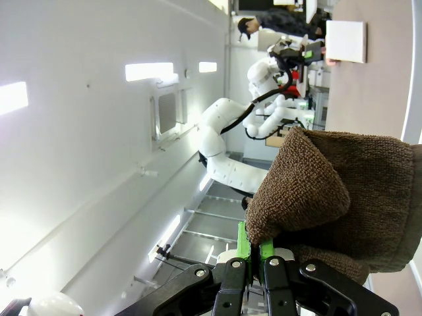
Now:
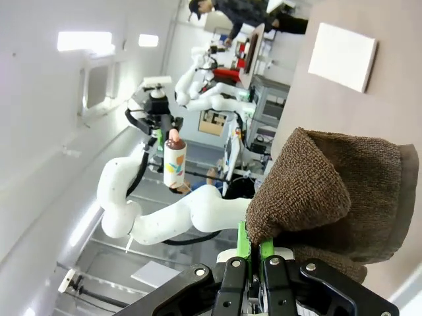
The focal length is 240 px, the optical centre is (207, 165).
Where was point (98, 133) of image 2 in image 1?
[172, 156]
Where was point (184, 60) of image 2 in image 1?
[244, 82]
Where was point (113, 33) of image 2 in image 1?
[174, 63]
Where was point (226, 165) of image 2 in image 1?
hidden
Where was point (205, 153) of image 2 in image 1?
hidden
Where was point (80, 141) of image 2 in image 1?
[156, 163]
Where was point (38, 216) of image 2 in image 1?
[119, 230]
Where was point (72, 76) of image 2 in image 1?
[144, 104]
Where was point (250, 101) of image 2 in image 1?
[309, 108]
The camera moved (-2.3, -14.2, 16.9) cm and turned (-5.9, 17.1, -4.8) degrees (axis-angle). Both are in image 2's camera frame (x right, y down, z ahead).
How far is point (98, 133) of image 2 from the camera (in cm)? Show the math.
In image 1: (172, 156)
Lens distortion: too large to triangulate
Depth by eye ≈ 308.6 cm
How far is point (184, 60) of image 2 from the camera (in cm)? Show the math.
In image 1: (244, 82)
Lens distortion: too large to triangulate
Depth by eye ≈ 529.5 cm
